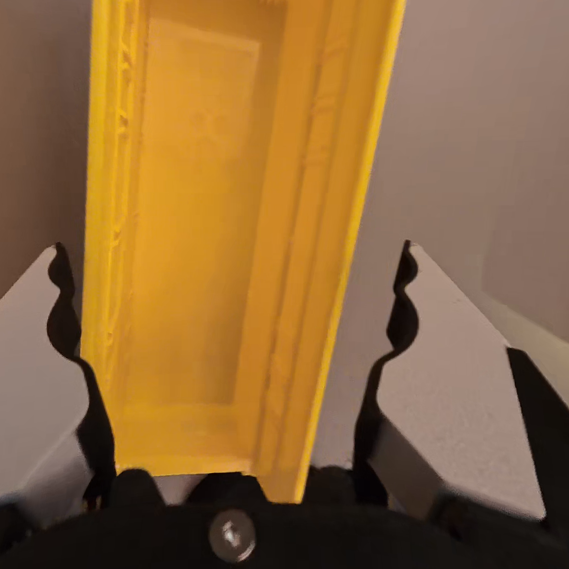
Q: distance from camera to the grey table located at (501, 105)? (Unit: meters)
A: The depth is 0.287 m.
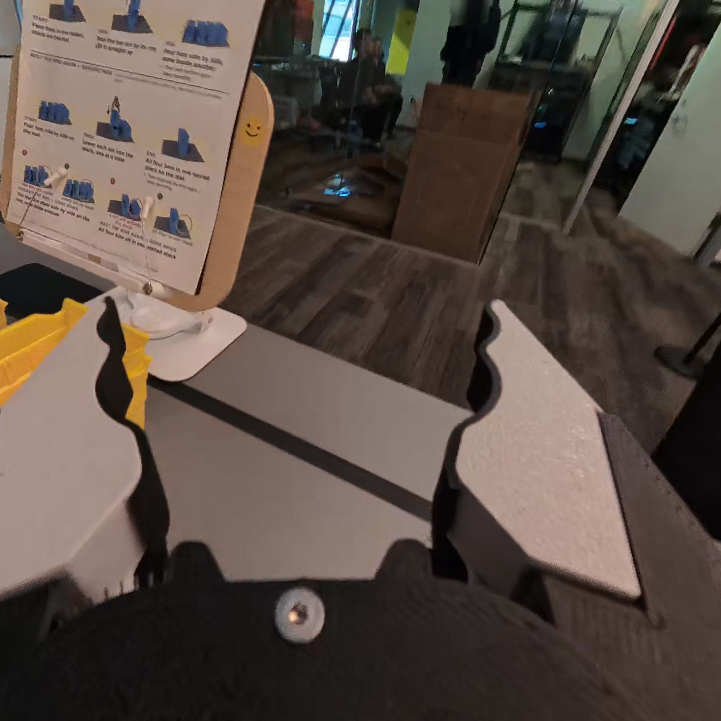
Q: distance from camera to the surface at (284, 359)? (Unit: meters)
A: The depth is 0.572 m.
